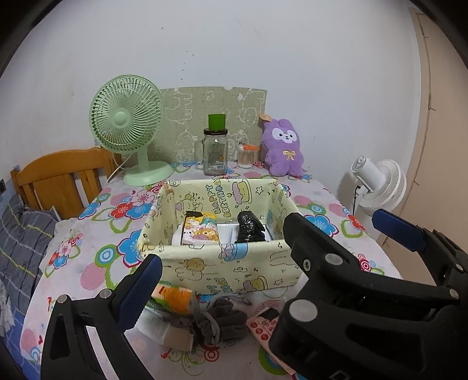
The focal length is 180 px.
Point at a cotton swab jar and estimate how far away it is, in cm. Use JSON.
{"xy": [245, 156], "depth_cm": 59.1}
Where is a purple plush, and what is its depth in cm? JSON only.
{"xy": [282, 147], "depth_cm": 54.8}
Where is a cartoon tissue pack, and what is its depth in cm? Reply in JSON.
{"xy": [200, 230], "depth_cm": 23.9}
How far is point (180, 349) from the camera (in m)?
0.14
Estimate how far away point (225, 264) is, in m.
0.18
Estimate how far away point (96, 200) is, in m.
0.41
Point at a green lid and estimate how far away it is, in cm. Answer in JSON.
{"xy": [217, 122], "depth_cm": 47.5}
